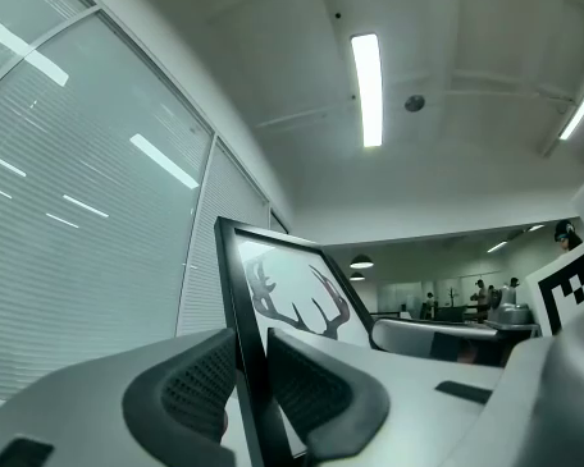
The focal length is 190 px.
What's the distance between the point at column 119, row 196 and the point at column 418, row 187?
A) 7.8 m B) 4.0 m C) 5.6 m
B)
The point at column 187, row 280 is how far from the camera?
A) 0.5 m B) 0.9 m
B)
Estimate depth: the point at column 237, row 178.
A) 2.5 m B) 1.0 m C) 0.7 m D) 1.6 m
D)
The point at column 398, row 102 to the point at column 237, row 178, how far?
A) 3.6 m B) 2.5 m
B)
